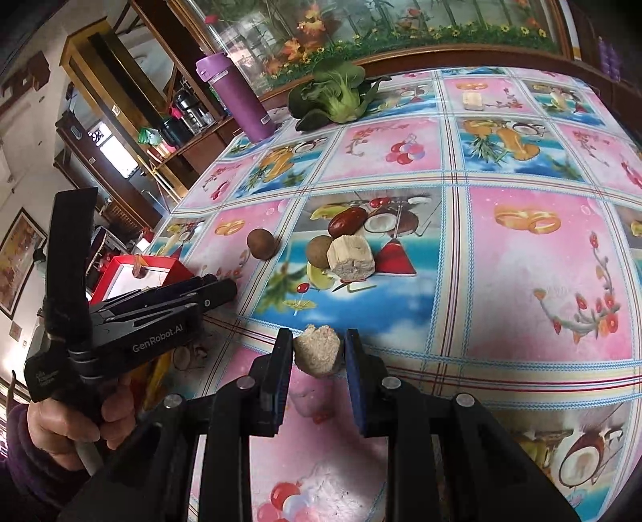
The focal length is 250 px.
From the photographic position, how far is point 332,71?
26.4 cm

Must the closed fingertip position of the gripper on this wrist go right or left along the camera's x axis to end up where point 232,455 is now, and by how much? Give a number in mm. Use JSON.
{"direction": "left", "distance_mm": 23}

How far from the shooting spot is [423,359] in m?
0.111

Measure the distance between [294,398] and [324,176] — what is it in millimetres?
209

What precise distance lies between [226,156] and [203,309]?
1.356ft

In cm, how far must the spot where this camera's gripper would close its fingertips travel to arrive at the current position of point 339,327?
1.8

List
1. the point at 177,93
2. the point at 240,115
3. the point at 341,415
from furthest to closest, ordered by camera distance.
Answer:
the point at 177,93 → the point at 240,115 → the point at 341,415

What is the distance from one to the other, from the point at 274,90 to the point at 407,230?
1340 millimetres

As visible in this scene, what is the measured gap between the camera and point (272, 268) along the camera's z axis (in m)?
0.197

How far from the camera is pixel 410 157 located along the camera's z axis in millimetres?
204

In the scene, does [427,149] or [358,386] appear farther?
[427,149]

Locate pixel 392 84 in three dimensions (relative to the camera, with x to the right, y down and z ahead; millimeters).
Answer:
(132, -333, 333)

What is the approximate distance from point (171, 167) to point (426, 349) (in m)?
2.233

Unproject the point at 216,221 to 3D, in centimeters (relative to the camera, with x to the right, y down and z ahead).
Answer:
(-13.3, -6.5, 30.0)

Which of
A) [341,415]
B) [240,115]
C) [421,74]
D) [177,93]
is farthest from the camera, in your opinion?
[177,93]

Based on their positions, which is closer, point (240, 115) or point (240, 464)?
point (240, 464)

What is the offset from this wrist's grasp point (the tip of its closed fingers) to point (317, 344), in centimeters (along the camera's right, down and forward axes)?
(-0.1, -0.2, -1.5)

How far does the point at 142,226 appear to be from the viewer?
3040 mm

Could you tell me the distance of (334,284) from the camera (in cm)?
16.2

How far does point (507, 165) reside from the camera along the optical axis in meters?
0.150

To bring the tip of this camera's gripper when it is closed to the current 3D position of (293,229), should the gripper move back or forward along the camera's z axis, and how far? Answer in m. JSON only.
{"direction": "forward", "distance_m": 0.084}

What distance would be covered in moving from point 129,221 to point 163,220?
0.728m

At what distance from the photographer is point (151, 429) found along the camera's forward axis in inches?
1.97

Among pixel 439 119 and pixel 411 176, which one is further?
pixel 439 119

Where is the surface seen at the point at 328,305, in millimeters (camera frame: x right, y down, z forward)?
(7, 21, 154)

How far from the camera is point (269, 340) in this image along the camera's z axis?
0.517ft

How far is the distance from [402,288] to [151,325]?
140 mm
